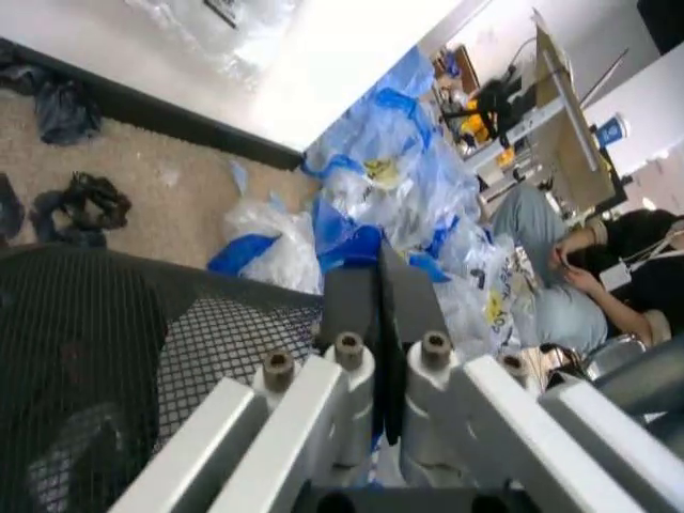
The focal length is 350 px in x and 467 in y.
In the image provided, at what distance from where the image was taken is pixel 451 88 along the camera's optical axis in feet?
11.762

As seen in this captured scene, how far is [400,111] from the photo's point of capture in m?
0.901

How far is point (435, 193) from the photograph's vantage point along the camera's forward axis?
981 millimetres

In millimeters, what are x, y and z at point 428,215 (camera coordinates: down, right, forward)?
(-93, 260, 1006)

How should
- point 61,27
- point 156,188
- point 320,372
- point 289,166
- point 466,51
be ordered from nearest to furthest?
point 320,372
point 61,27
point 156,188
point 289,166
point 466,51

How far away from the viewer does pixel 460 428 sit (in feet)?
0.256

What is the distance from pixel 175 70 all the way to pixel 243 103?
0.127m

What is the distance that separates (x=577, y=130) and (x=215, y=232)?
62.94 inches

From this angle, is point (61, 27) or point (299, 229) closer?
point (61, 27)

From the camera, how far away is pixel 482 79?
3813 mm

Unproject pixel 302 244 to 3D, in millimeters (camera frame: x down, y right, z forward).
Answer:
(-17, -59, 584)

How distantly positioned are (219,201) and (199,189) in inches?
1.58

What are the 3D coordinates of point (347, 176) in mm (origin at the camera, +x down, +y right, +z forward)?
(-153, 25, 874)

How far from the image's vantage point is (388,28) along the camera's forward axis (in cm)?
60.6

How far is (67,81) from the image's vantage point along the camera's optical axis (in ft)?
1.353

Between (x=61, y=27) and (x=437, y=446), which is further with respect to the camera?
(x=61, y=27)

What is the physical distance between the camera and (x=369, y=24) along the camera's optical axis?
1.888 feet

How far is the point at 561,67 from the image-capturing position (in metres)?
1.486

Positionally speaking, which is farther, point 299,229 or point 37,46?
point 299,229

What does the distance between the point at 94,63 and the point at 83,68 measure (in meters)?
0.013

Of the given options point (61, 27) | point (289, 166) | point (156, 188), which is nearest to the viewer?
point (61, 27)

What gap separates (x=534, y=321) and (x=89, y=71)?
4.676ft

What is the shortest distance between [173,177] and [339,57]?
12.48 inches
